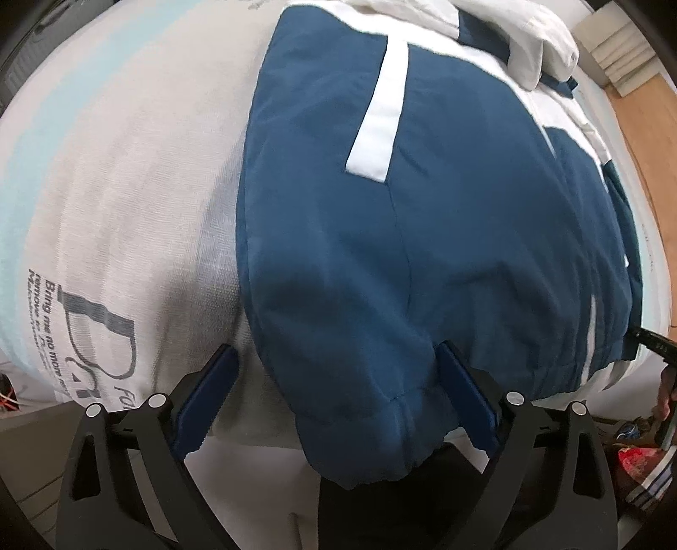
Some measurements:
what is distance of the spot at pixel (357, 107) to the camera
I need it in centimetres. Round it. About 12 cm.
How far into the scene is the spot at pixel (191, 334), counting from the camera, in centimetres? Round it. It's 11 cm away.
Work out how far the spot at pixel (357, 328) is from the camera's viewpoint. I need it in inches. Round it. Looks like 4 in.
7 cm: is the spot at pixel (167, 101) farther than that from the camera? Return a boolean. true
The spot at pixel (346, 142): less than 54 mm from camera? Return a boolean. false
